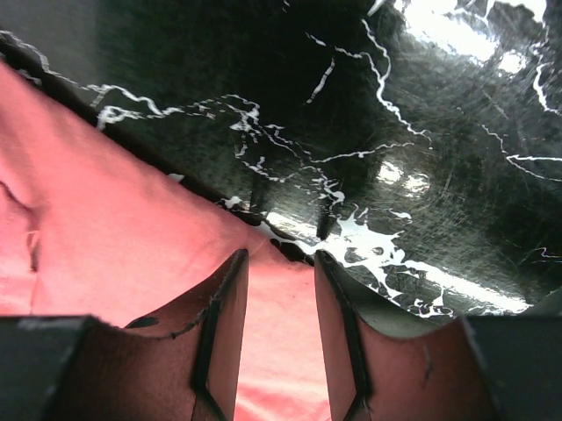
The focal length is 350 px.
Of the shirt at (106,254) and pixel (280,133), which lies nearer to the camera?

Pixel (280,133).

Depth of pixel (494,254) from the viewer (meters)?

0.147 m.

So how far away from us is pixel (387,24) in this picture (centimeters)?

9.8 cm.

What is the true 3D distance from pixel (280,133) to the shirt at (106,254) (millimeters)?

114 mm.

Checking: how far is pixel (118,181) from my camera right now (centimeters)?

14.2 cm.

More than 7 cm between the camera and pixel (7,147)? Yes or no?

Yes.

